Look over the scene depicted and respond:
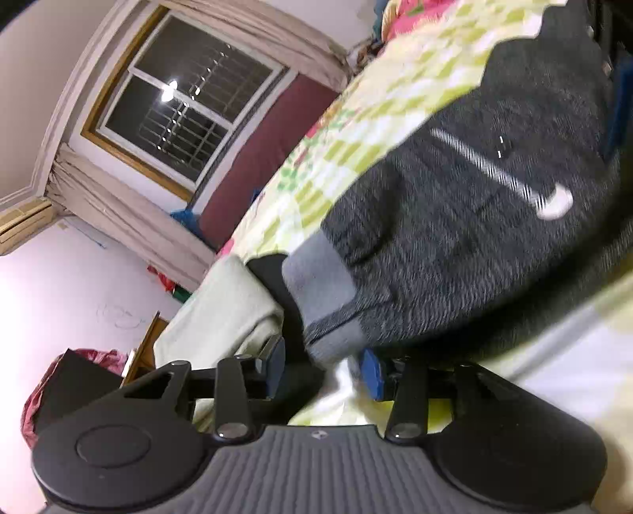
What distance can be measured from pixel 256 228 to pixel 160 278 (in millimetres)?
1944

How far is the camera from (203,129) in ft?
7.409

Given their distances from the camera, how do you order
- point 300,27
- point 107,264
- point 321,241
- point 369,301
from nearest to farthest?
point 369,301 < point 321,241 < point 300,27 < point 107,264

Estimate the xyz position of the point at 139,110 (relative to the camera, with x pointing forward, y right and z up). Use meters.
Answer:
(2.057, -1.630, 1.503)

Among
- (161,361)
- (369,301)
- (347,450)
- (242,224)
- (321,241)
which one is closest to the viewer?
(347,450)

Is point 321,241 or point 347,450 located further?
point 321,241

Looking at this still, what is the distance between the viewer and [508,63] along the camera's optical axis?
0.472 feet

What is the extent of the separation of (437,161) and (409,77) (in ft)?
1.589

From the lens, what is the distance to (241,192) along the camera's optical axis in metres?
2.198

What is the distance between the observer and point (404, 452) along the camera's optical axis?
0.050 meters

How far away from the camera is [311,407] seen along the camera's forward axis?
18.5 centimetres

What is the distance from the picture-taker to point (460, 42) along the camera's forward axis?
1.163 feet

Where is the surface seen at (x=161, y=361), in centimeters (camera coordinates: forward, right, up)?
(32.8, -19.8, -11.1)

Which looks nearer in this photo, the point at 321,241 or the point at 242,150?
the point at 321,241

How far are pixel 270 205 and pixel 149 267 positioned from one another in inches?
79.83

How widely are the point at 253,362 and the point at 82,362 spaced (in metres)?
1.793

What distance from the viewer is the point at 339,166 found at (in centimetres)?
49.3

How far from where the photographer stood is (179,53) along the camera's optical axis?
1867 millimetres

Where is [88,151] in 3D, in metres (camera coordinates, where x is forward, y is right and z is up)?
(1.976, -2.136, 1.149)

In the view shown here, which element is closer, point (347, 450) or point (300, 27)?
point (347, 450)

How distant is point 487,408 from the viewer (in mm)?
61

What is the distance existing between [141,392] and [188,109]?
2771 mm

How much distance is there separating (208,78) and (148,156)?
884 mm
